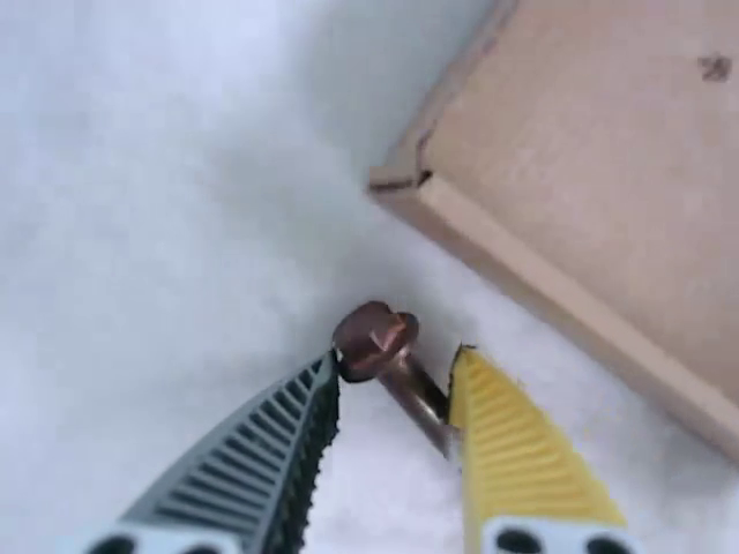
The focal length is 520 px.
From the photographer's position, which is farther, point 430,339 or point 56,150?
point 430,339

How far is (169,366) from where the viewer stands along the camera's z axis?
0.125 metres

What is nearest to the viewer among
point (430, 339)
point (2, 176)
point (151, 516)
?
point (151, 516)

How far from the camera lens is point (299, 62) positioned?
0.119 metres

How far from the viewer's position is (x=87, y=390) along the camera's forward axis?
0.398 ft

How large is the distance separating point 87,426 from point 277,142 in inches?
3.14

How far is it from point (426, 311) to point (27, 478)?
0.102 m

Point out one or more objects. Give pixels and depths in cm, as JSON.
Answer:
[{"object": "bolt", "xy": [375, 335], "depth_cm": 11.6}]

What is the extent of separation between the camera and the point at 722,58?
0.456ft

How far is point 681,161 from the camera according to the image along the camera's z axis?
14.1cm

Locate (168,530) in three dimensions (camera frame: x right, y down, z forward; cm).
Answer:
(-3.0, 3.7, 7.8)

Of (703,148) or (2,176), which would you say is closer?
(2,176)

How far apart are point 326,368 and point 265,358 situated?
1.9cm

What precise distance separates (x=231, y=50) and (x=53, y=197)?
50 mm

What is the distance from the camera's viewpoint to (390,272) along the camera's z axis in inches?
5.15

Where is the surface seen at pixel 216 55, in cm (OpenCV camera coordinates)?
(-3.4, -4.9, 11.6)

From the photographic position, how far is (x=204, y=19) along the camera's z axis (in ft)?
0.374

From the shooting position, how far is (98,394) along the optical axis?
0.122 meters
